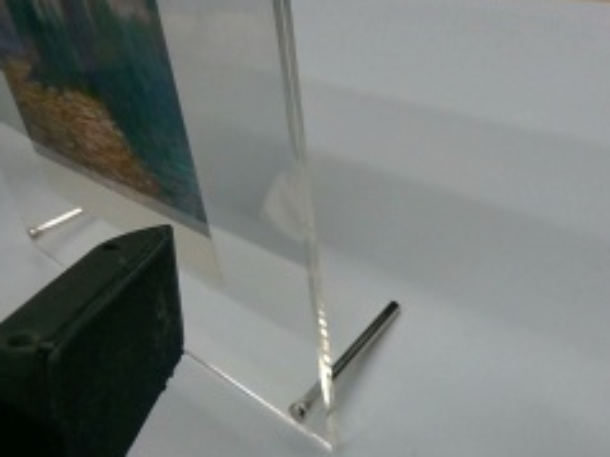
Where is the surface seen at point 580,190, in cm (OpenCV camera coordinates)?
(14.8, -2.1, 28.3)

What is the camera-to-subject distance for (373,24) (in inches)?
19.00

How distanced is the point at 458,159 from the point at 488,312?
4.53 inches

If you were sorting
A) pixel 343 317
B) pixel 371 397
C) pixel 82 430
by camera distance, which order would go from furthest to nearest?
pixel 343 317 → pixel 371 397 → pixel 82 430

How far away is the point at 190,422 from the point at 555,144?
247 mm

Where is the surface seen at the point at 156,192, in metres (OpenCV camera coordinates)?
(-0.056, -0.014, 0.221)

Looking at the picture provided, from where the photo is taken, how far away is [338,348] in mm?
252

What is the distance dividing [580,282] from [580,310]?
16 mm

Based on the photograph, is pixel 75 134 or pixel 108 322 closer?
pixel 108 322

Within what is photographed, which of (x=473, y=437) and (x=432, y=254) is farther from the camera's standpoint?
(x=432, y=254)

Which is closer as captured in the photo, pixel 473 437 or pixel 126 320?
pixel 126 320

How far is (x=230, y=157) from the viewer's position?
173mm

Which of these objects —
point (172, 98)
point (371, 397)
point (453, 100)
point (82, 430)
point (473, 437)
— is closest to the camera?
point (82, 430)

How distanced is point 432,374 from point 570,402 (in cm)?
5.5

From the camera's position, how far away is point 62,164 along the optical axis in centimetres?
27.7

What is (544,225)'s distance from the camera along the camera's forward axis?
27.2 cm

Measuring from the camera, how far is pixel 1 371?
6.5 cm

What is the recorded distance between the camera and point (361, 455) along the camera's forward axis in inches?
8.39

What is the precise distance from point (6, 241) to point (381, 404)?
277 millimetres

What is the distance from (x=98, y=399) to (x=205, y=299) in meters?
0.224

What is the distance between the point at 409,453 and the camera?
20.9 centimetres

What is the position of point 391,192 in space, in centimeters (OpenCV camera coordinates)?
(5.1, -2.1, 31.9)

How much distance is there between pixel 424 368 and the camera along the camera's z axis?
0.232 m
